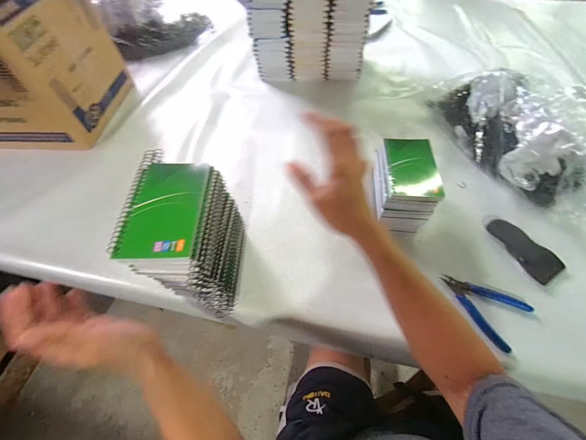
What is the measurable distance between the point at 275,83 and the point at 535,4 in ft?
3.12

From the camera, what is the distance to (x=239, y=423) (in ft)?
3.24

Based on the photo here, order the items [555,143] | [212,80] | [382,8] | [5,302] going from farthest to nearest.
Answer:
[382,8], [212,80], [555,143], [5,302]

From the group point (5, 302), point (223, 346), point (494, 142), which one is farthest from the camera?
point (223, 346)

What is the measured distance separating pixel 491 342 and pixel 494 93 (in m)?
0.44

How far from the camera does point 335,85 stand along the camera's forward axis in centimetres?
75.2

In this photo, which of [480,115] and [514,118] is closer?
[514,118]

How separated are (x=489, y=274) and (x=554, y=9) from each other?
105.8 cm

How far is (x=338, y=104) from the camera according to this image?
79.3 cm

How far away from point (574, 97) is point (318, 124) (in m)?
0.78

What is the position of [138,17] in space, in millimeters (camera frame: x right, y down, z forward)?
(-458, -599, 802)

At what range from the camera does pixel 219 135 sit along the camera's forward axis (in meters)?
0.63

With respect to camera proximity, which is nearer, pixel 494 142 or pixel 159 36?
pixel 494 142

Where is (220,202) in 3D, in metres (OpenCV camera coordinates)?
(-0.095, -0.023, 0.355)

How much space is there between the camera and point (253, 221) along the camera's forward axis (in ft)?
1.70

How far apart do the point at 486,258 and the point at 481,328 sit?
13.1 cm

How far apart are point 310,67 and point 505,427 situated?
773 mm

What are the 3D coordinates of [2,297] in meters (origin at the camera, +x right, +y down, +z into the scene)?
(-0.261, 0.069, 0.243)

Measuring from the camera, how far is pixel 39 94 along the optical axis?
524mm

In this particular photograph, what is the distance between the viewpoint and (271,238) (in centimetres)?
49.6

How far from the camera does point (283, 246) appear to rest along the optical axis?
0.48 meters

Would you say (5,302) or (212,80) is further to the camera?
(212,80)

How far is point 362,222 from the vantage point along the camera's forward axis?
29.0 centimetres
